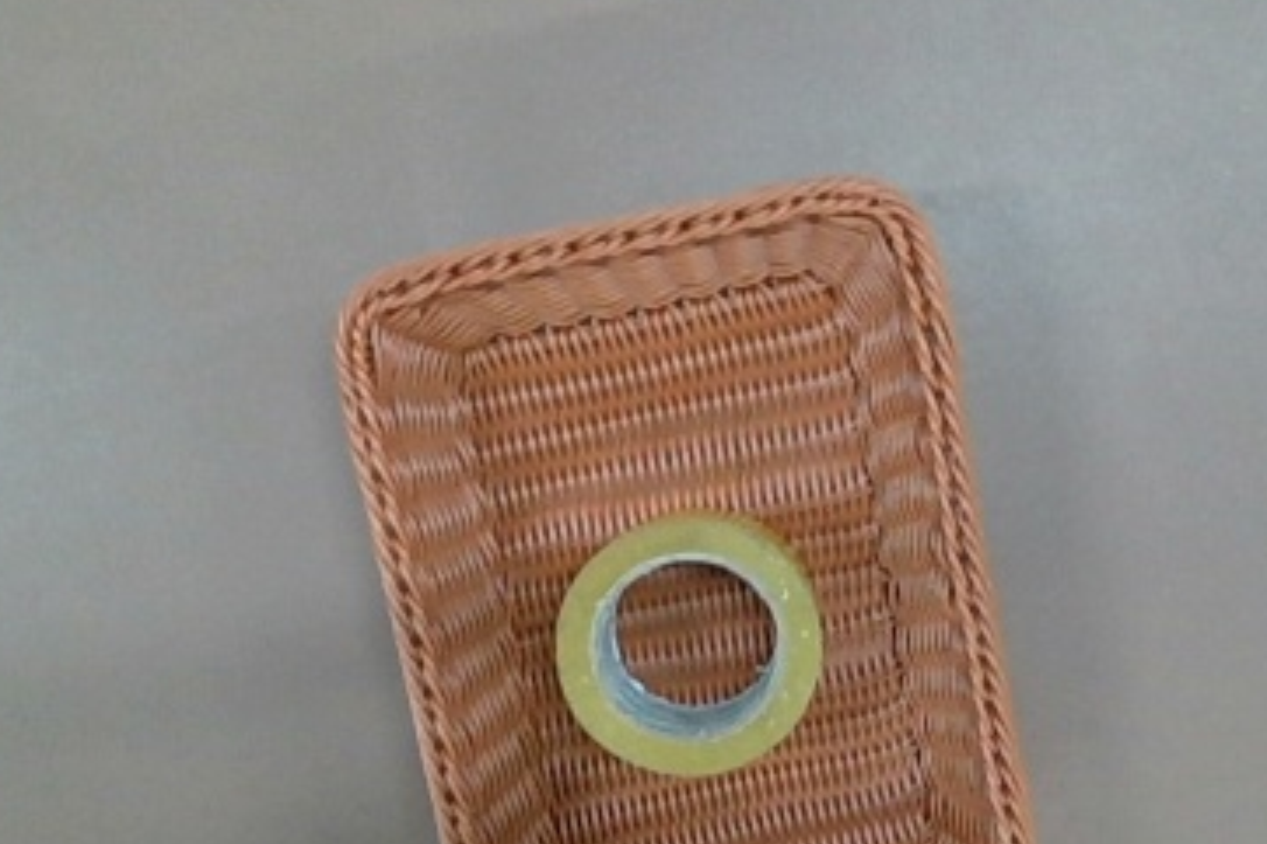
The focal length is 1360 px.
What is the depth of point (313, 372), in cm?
60.1
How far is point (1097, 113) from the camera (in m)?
0.578
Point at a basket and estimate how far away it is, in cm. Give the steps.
Position in the image: (736, 355)
Edge pixels: (407, 678), (984, 564)
Span in pixels = sqrt((984 - 407)**2 + (678 - 564)**2) = 588 px
True span ~ 24.1 cm
Distance from the camera = focal length * true span / span in pixels = 1360 * 24.1 / 588 = 55.7 cm
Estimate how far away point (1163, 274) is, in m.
0.588
